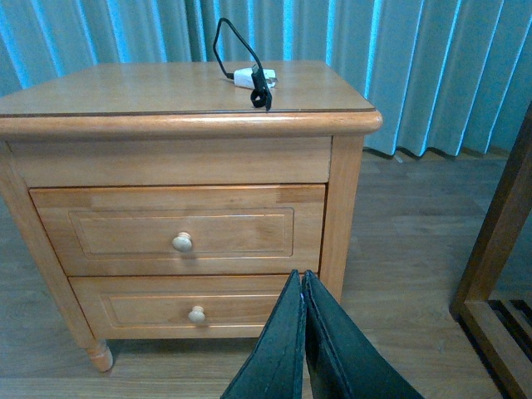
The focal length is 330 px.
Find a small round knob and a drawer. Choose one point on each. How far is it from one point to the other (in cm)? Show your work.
Small round knob: at (181, 243), depth ≈ 42.6 cm
Drawer: at (252, 229), depth ≈ 44.0 cm
Gap across the image ≈ 9.2 cm
Depth gap = 44.0 − 42.6 = 1.4 cm
Straight-line distance = √(gap across the image² + depth gap²) = √(9.2² + 1.4²) = 9.3 cm
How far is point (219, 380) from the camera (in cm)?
60.6
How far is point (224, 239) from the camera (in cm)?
44.9
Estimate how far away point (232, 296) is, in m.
0.51
